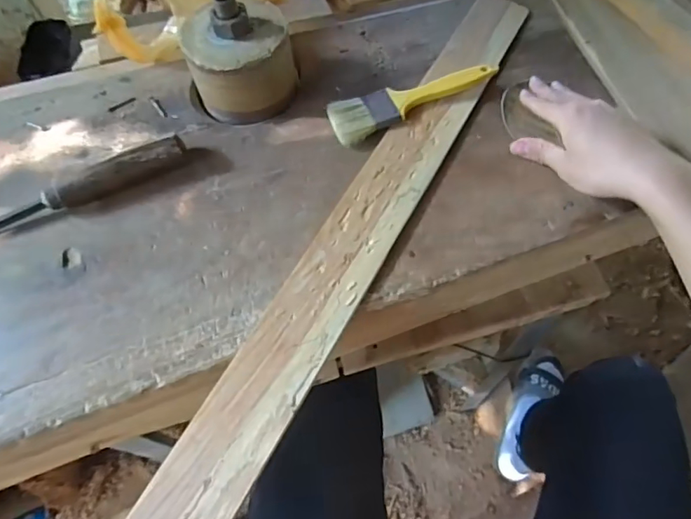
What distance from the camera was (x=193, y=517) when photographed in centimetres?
35.2

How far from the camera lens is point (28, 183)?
18.98 inches

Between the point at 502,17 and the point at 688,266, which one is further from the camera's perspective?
the point at 502,17

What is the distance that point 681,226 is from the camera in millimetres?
351

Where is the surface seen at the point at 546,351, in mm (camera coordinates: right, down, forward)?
(454, 205, 1118)

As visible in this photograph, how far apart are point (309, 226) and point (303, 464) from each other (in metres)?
0.24

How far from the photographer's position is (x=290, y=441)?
0.52 metres

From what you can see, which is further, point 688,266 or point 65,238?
point 65,238

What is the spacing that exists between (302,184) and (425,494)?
810 mm

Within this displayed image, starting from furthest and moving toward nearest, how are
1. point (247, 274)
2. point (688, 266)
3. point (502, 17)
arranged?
point (502, 17) → point (247, 274) → point (688, 266)

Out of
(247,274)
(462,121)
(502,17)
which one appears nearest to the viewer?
(247,274)

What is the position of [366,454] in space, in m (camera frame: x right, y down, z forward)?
(0.026, 0.215, 0.574)

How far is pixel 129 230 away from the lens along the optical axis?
46.0 centimetres

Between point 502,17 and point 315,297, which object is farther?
point 502,17

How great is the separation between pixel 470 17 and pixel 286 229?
341 mm

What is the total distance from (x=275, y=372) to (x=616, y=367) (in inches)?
16.58

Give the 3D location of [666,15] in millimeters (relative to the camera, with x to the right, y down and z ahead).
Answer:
(349, -265, 504)

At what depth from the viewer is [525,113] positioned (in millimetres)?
487

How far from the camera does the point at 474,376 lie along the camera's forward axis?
3.021ft

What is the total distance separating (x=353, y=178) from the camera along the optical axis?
46.4 cm

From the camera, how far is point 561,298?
1.667ft

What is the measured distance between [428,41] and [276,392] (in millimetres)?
411

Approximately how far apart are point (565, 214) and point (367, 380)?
11.75 inches
